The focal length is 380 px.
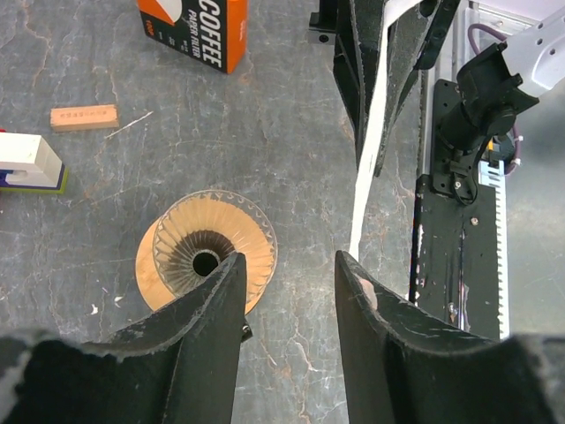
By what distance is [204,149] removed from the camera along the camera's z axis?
49.6cm

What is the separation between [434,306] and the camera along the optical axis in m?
0.466

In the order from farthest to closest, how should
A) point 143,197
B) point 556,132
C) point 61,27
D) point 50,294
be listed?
point 556,132 > point 61,27 > point 143,197 > point 50,294

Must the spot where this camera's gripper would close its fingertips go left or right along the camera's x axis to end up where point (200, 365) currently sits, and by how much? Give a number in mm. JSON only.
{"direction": "left", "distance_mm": 18}

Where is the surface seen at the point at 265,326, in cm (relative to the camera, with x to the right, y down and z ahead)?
(-1.9, 12.9, 43.0)

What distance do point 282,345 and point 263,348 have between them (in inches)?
0.86

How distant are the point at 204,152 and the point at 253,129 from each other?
7.5 cm

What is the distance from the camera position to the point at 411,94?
1.911 feet

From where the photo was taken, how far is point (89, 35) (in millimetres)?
532

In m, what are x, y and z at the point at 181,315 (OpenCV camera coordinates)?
(-0.023, 0.023, 0.086)

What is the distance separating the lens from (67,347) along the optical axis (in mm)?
37

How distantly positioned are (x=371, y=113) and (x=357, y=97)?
34 mm

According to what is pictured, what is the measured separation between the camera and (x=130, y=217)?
45.0 centimetres

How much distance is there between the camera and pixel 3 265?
1.352 ft

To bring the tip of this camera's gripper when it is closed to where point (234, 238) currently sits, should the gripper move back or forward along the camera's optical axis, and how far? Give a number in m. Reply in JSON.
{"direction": "forward", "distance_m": 0.212}

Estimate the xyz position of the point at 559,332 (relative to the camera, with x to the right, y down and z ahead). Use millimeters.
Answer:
(357, 155, 476)

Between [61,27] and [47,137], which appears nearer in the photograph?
[47,137]

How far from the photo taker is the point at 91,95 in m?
0.500

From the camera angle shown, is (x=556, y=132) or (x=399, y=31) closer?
(x=399, y=31)

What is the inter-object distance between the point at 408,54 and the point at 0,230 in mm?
453

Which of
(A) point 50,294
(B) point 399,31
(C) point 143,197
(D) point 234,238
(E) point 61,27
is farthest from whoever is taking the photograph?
(E) point 61,27

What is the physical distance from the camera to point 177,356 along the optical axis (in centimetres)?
6.1

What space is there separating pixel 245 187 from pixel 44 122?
0.852 ft

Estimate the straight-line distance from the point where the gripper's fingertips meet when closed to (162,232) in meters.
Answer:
0.232

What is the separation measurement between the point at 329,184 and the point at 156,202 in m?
0.219

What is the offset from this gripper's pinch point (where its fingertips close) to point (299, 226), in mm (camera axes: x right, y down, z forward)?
(19, -1, 329)

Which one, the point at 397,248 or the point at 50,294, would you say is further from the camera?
the point at 397,248
